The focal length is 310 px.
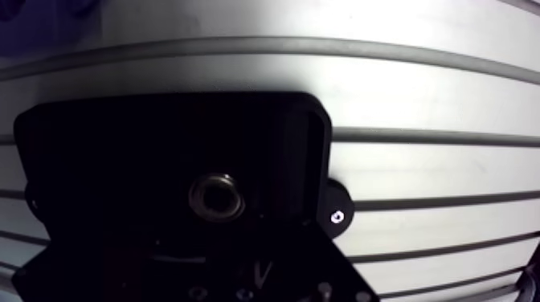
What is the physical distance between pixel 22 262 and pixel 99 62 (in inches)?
9.39

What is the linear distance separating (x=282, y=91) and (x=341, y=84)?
0.03m

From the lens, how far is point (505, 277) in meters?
0.24

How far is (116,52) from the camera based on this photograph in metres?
0.15

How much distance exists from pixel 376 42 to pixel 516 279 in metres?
0.32

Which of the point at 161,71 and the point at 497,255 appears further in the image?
the point at 497,255

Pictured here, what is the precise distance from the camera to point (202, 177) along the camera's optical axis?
17.1 cm

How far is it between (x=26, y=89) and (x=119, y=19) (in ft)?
0.29

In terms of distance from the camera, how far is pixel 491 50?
0.482ft

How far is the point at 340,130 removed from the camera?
0.18m

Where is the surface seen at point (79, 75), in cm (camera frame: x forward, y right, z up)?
(15.7, -11.3, 5.1)

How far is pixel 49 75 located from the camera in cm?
15.6

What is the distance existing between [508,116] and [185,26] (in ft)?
0.71

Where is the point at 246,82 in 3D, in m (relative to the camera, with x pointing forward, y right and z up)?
(0.162, -0.011, 0.041)

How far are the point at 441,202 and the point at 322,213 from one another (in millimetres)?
98

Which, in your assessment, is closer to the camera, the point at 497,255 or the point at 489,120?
the point at 489,120

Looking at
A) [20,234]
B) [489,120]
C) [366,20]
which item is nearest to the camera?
[366,20]

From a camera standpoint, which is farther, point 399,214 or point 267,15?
point 399,214

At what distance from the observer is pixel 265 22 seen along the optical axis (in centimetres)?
14.6

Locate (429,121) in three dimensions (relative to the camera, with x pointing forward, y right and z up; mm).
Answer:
(169, 100, 23)

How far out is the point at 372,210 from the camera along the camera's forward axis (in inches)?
7.83

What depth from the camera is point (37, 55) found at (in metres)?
0.15

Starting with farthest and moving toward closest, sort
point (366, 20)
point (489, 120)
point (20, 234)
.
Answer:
point (20, 234) > point (489, 120) > point (366, 20)
